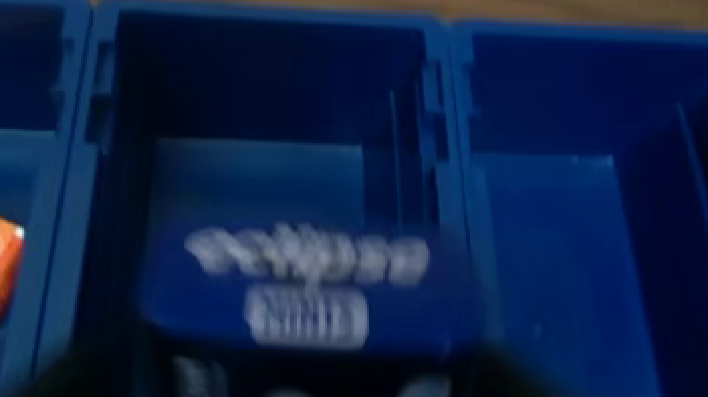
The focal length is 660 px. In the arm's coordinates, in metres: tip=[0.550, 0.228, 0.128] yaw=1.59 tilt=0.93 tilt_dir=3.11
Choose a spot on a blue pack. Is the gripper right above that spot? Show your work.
Blue pack: pixel (311, 319)
Spot straight below the gripper: (295, 339)
Offset right in the image ≈ -0.001 m
Offset up in the image ≈ -0.002 m
Image right, in the arm's axes = (cos(yaw), sin(yaw)) = (cos(1.59), sin(1.59)) = (-0.019, 1.000)
Image up, in the arm's axes = (-sin(yaw), cos(yaw)) = (-1.000, -0.019)
Move = offset right × image right + offset up × image up = -0.001 × (-0.019, 1.000) + (-0.002) × (-1.000, -0.019) = (0.002, -0.001) m
Target = tip + move = (0.550, 0.228) + (0.002, -0.001) = (0.552, 0.227) m
Distance to move = √(0.002² + (-0.001)²) = 0.002 m
Lined up (within 0.02 m)? 0.002 < 0.02, so yes
